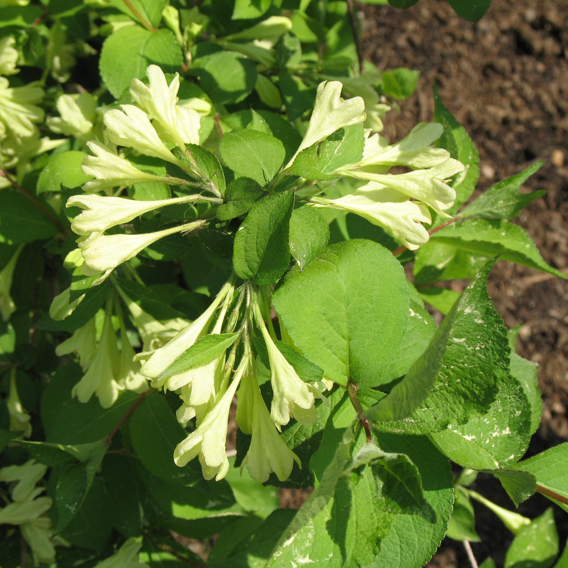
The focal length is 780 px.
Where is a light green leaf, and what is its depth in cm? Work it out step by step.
Position in the image: (346, 310)
Endpoints: (338, 382), (354, 240)
Apparent size = √((354 − 338)² + (382 − 240)²) = 143 px
Actual size ≈ 3.8 cm
Distance from the camera = focal length × actual size / apparent size = 780 × 3.8 / 143 = 20.7 cm
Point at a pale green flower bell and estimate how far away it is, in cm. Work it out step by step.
Position in the image: (114, 211)
Endpoints: (74, 219), (199, 198)
Apparent size = √((199 − 74)² + (219 − 198)²) = 127 px
Actual size ≈ 3.4 cm
Distance from the camera = focal length × actual size / apparent size = 780 × 3.4 / 127 = 20.9 cm
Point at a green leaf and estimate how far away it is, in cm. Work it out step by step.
Position in the image: (451, 368)
Endpoints: (405, 430), (494, 259)
Apparent size = √((494 − 405)² + (430 − 259)²) = 193 px
Actual size ≈ 4.8 cm
Distance from the camera = focal length × actual size / apparent size = 780 × 4.8 / 193 = 19.4 cm
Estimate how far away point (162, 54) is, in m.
0.282
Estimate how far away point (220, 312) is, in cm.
20.8
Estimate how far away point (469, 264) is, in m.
0.292
